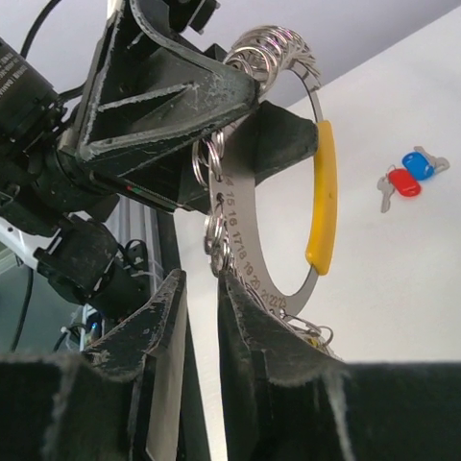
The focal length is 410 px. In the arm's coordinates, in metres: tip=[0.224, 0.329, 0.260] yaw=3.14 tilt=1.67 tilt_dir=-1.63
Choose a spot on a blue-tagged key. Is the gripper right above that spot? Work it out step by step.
Blue-tagged key: at (419, 167)
Going straight down, the gripper lands: below the picture
Offset right in the picture: about 0.126 m
Offset up in the picture: about 0.275 m
Picture right, in the arm's axes = (cos(yaw), sin(yaw)) = (cos(3.14), sin(3.14)) = (-1.000, 0.002)
Picture up, in the arm's axes = (-sin(yaw), cos(yaw)) = (-0.002, -1.000)
Move = offset right * picture right + offset up * picture up = 0.126 * (-1.000, 0.002) + 0.275 * (-0.002, -1.000) = (-0.127, -0.275) m
Target = tip + move = (0.224, 0.329) + (-0.127, -0.275) = (0.097, 0.054) m
Distance to move = sqrt((-0.127)^2 + (-0.275)^2) = 0.303 m
Lined up (within 0.02 m)? 0.303 >= 0.02, so no
